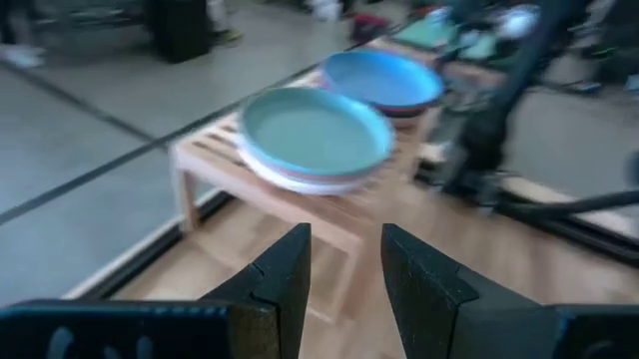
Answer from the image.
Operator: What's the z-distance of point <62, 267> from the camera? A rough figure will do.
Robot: 1.30 metres.
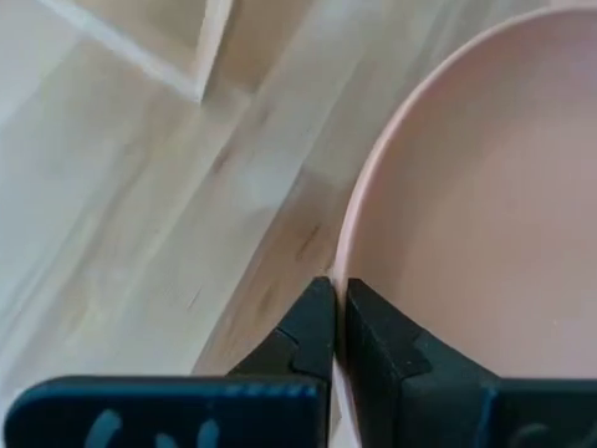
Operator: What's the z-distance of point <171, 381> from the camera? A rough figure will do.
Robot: 0.04 metres.
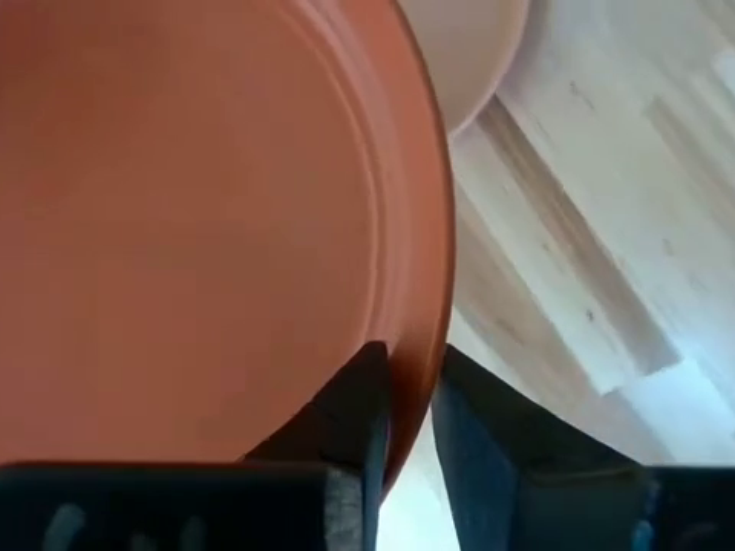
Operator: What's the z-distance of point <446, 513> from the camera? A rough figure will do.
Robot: 0.33 metres.
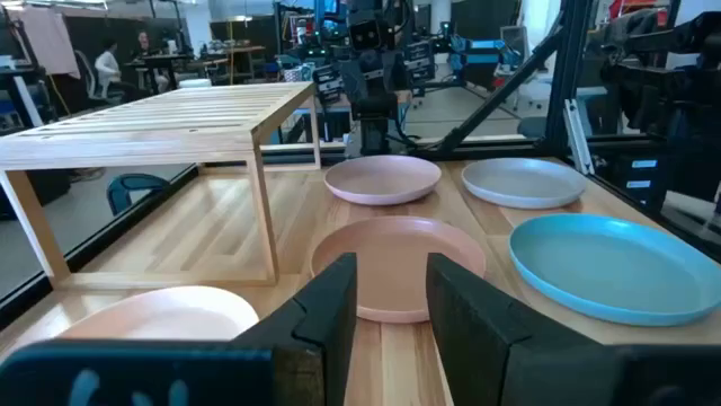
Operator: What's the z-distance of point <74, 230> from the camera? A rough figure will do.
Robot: 2.45 metres.
